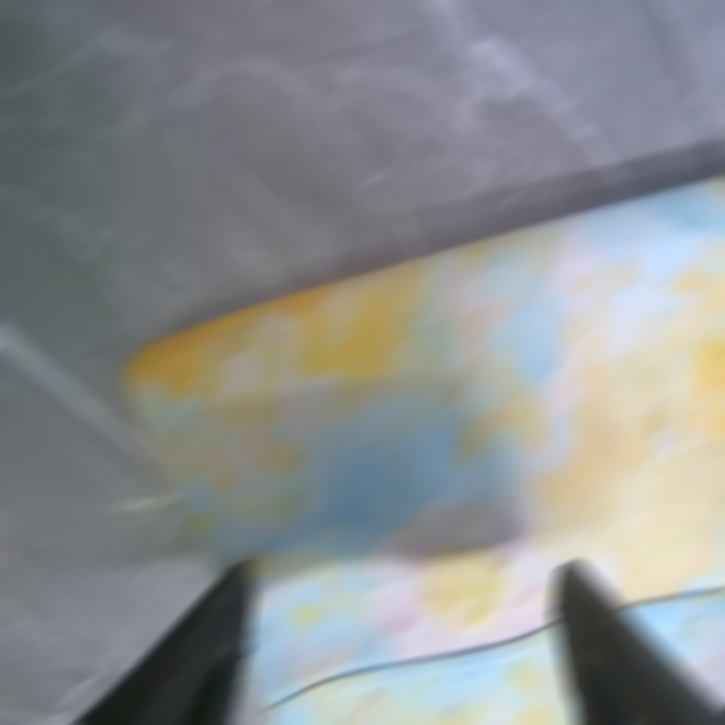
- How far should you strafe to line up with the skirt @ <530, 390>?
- 0.032 m right.
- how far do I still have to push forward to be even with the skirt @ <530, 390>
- Approximately 0.026 m.
